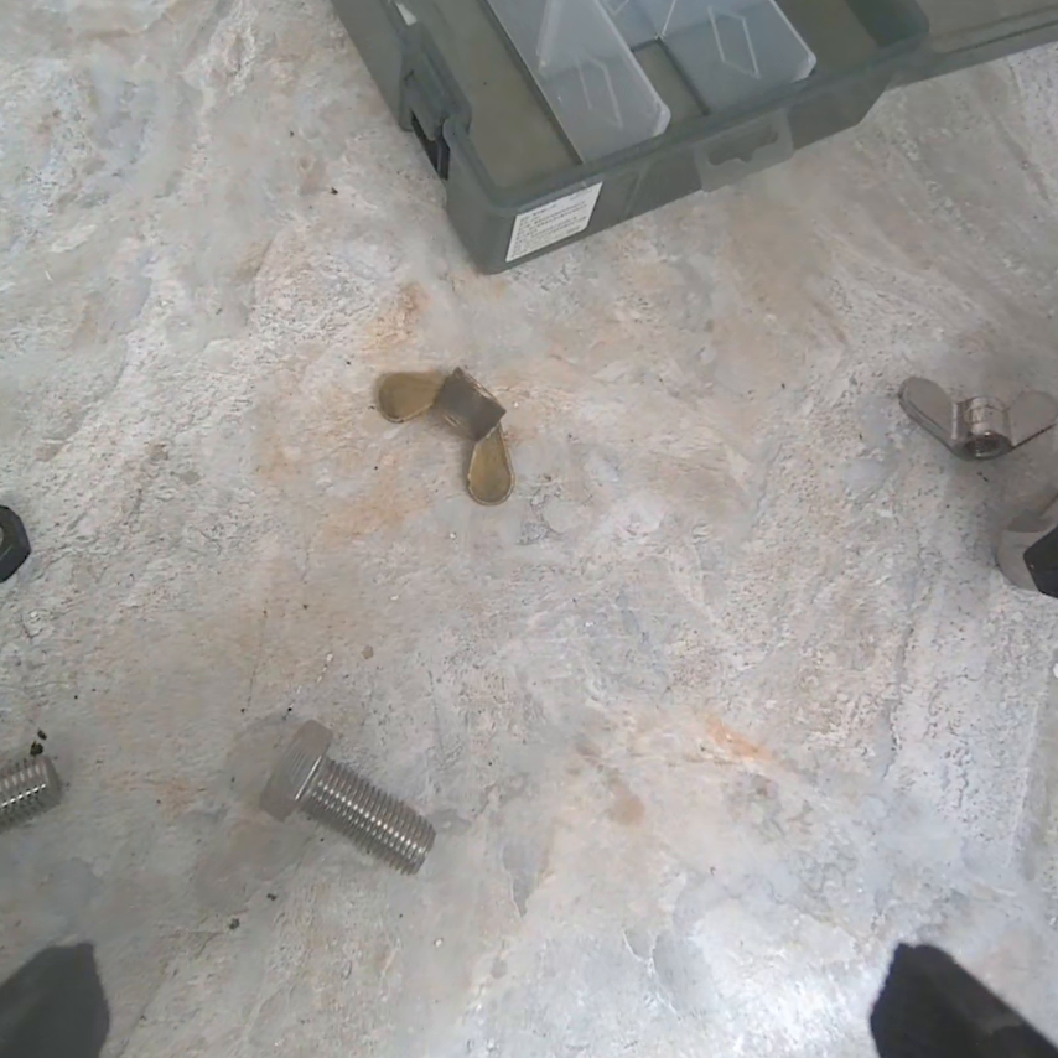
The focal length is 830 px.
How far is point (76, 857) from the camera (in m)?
0.237
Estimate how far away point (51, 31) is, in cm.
32.2
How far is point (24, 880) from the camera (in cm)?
23.4
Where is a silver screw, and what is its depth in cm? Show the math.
Location: (320, 786)
Edges: (279, 760), (430, 846)
Span in pixels = √((430 − 279)² + (846 − 760)²) = 174 px
True span ≈ 4.9 cm
Depth = focal length × true span ÷ span in pixels = 830 × 4.9 ÷ 174 = 23.4 cm
